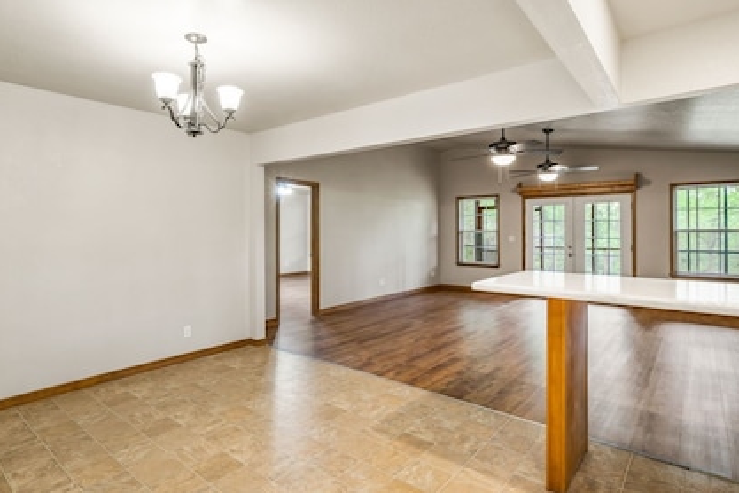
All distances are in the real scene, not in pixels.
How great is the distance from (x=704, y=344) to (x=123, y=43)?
21.3ft

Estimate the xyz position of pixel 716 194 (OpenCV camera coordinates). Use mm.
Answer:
(5485, -868, 7212)

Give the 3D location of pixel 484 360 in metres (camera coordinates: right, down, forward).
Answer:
(1.15, 1.17, 4.50)

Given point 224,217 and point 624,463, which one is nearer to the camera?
point 624,463

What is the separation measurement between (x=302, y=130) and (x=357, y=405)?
9.11ft

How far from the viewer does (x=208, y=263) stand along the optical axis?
14.6 ft

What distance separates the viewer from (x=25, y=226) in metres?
3.13

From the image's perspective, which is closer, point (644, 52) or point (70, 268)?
point (644, 52)

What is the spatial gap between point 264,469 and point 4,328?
7.88 ft

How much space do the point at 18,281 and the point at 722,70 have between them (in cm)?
490

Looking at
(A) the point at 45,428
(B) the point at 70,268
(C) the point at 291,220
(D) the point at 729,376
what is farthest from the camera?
(C) the point at 291,220

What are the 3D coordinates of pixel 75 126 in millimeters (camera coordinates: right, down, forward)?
(-2580, -1049, 3392)

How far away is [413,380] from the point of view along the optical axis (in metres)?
3.90

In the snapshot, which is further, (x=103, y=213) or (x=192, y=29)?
(x=103, y=213)

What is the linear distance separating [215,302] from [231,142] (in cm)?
181

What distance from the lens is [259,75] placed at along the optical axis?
302 cm

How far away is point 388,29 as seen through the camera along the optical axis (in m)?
2.41

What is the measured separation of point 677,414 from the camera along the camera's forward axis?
10.9 ft

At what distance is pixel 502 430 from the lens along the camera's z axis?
9.84 ft

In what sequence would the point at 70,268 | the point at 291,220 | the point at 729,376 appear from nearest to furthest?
the point at 70,268
the point at 729,376
the point at 291,220

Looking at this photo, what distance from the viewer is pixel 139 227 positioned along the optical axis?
384 centimetres

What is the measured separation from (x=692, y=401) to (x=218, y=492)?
140 inches

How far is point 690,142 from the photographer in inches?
260
